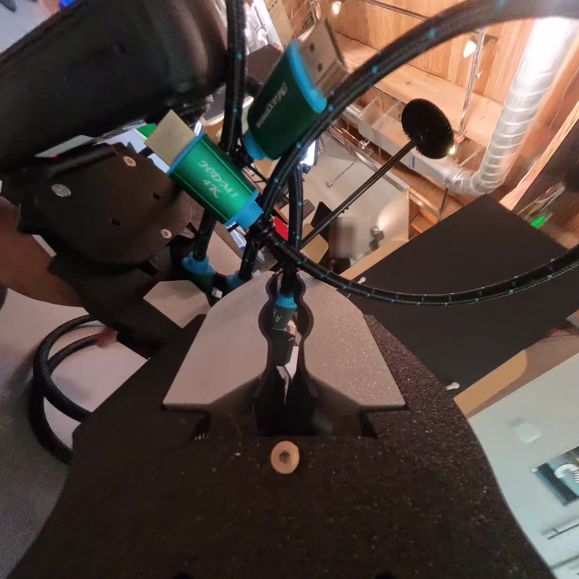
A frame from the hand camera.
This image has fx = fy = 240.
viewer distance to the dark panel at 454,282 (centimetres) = 50
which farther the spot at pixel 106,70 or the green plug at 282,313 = green plug at 282,313
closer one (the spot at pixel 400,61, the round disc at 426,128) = spot at pixel 400,61
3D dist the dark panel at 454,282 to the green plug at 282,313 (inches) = 20
